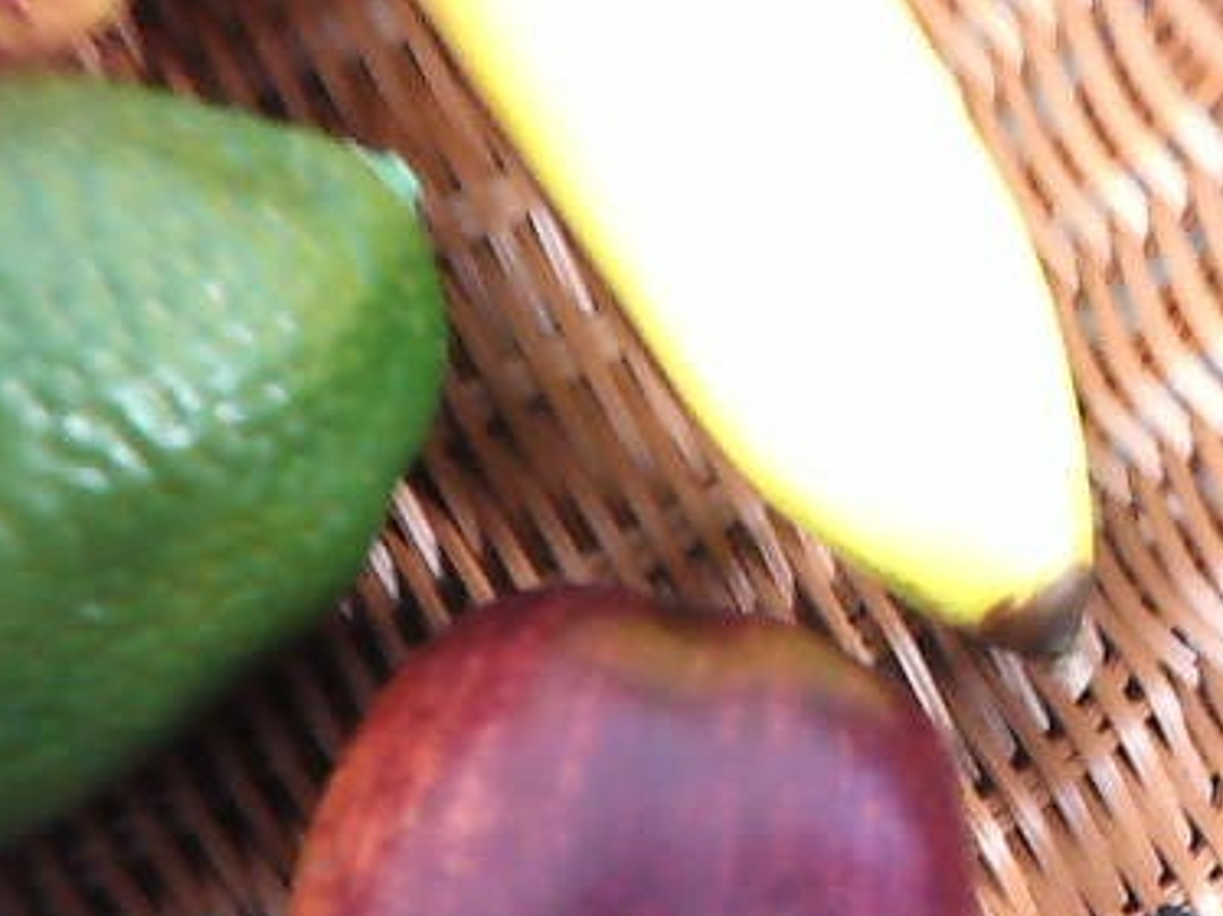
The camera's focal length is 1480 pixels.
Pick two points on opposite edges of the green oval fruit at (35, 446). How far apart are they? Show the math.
True span ≈ 6.4 cm
Edge pixels: (35, 80), (35, 829)
Apparent span = 829 − 80 = 749 px
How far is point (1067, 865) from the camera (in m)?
0.170
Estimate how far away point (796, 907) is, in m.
0.111
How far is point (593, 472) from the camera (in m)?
0.171
